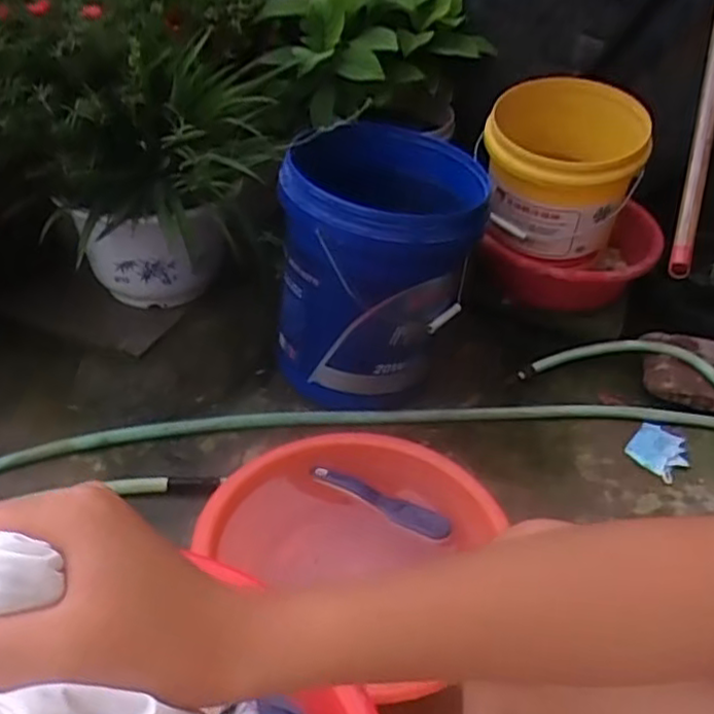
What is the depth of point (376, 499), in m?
0.894
